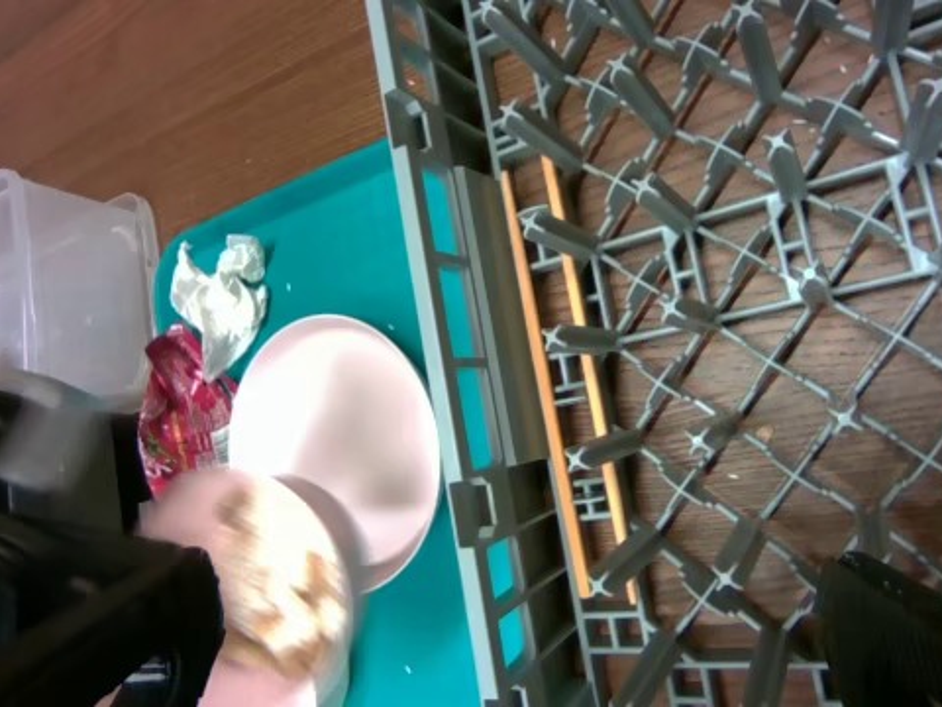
Prompt: Which side would I find the white tissue seen at [222, 305] on relative to my fingers, left or right?
(a) right
(b) left
Response: (b) left

Prompt: How much further along its pointing direction must the tool tip go to reach the level of the white tissue seen at [222, 305]?
(a) 20.9 centimeters
(b) 36.1 centimeters
Response: (b) 36.1 centimeters

